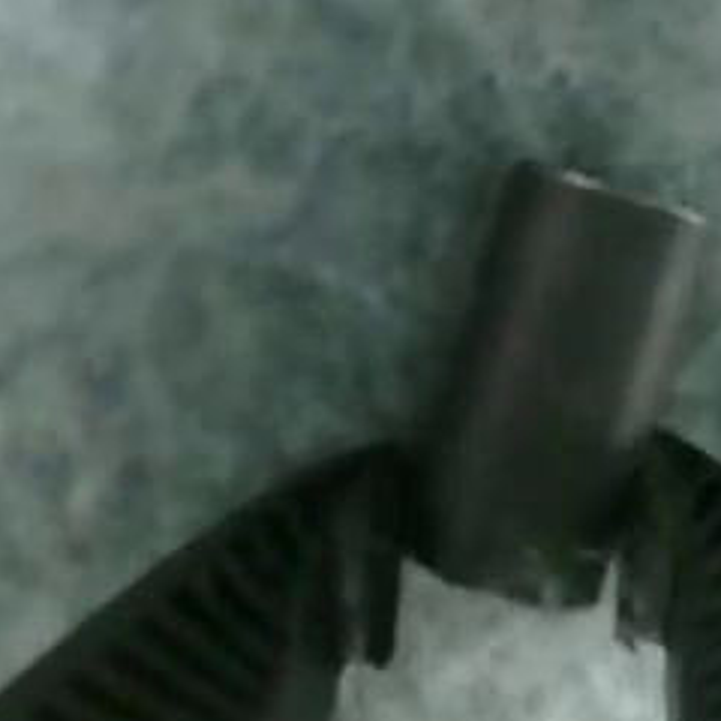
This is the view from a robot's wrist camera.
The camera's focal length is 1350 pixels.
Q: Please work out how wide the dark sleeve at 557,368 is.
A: About 0.016 meters.
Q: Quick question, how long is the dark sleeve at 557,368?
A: About 0.034 meters.
